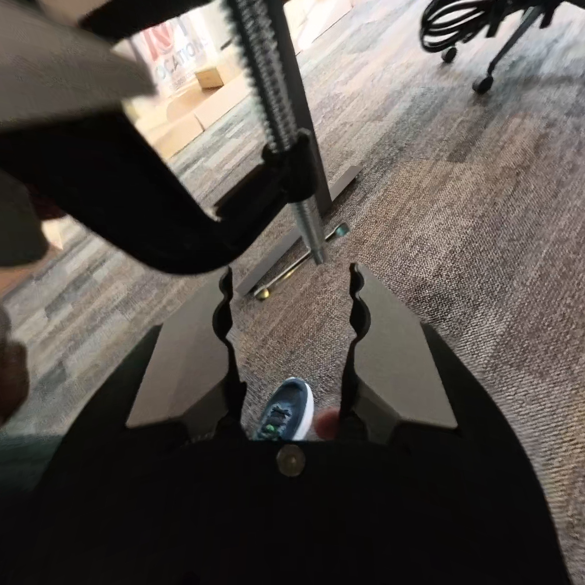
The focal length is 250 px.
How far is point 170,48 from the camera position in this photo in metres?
2.15

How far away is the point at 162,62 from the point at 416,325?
3.13 m

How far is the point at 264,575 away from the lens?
0.123 ft

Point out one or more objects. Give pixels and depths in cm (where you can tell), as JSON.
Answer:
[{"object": "dark table leg", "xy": [304, 123]}, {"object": "sliding metal handle bar", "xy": [291, 269], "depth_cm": 87.3}]

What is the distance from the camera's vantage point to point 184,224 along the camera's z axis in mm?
76

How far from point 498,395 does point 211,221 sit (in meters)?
0.68

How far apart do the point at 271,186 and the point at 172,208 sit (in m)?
0.04

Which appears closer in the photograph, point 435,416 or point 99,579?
point 99,579

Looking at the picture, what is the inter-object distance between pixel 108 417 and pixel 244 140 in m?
1.83

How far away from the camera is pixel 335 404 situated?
610mm

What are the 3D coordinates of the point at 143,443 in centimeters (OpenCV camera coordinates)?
(-3.4, 3.5, 5.6)

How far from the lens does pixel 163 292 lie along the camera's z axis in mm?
1061

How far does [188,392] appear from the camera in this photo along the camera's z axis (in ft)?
0.22

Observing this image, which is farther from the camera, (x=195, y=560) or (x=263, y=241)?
(x=263, y=241)

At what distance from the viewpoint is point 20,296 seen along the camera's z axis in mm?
1492

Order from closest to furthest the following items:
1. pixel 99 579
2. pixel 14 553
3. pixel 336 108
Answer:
pixel 99 579 → pixel 14 553 → pixel 336 108

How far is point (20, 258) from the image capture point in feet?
0.27

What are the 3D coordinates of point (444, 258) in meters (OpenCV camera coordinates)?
(0.439, -0.099, 0.711)
